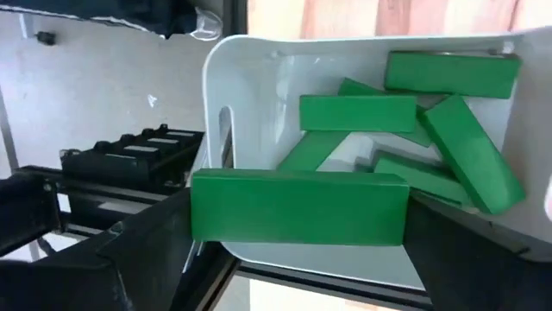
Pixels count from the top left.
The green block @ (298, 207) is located 1.5 centimeters from the end effector's fingertips.
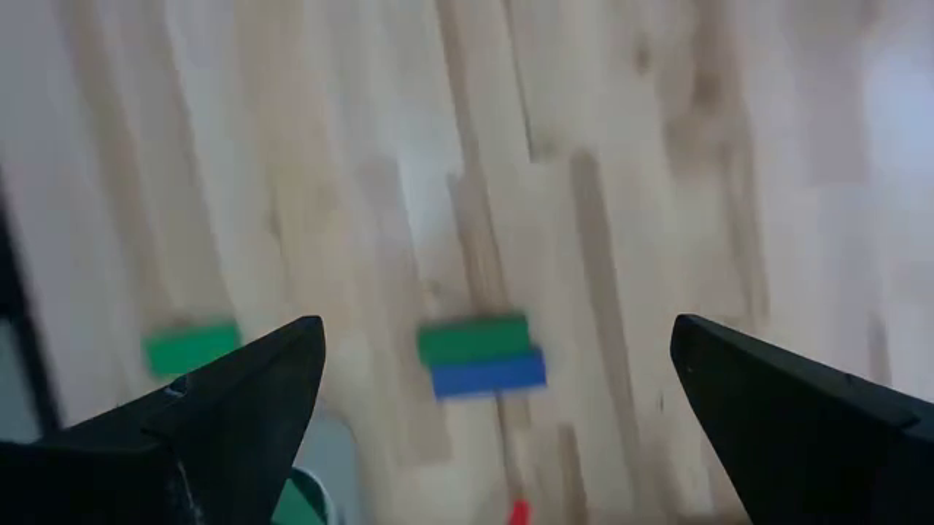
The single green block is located 29.1 centimeters from the end effector's fingertips.
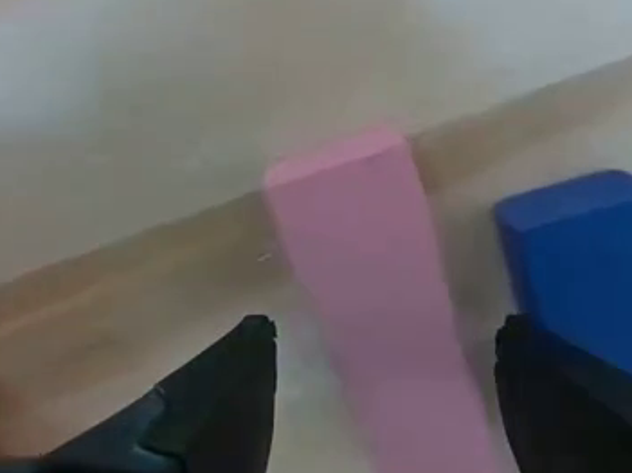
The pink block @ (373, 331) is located 0.3 centimeters from the end effector's fingertips.
